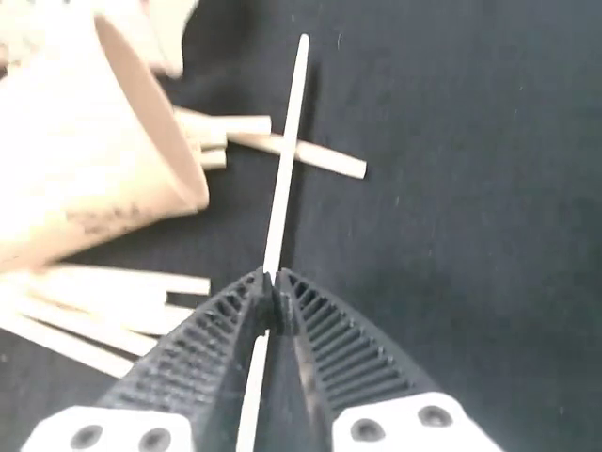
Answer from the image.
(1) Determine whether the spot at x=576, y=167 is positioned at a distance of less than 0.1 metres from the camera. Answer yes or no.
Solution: No.
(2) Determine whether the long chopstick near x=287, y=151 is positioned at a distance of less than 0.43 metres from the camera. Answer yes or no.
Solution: Yes.
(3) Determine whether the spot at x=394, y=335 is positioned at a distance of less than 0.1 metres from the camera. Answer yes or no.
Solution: No.
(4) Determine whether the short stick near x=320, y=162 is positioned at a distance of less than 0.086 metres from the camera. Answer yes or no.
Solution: No.
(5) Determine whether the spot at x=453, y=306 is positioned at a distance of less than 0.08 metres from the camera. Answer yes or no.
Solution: No.
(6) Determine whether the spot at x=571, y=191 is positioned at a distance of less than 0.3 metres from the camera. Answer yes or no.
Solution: Yes.
